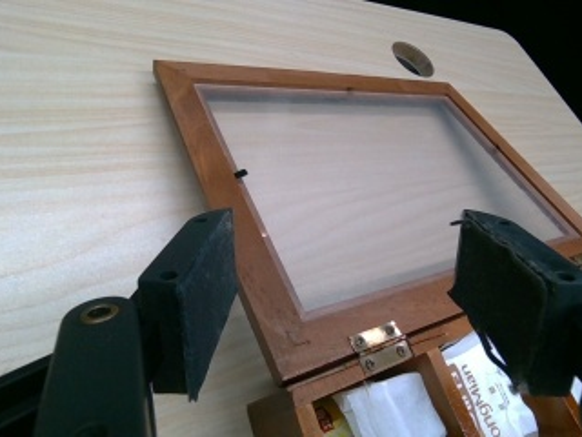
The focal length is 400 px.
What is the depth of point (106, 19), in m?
0.246
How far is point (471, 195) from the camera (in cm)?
31.8
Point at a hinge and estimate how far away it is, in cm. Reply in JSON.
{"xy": [381, 343], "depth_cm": 15.3}
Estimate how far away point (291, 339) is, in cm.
14.3
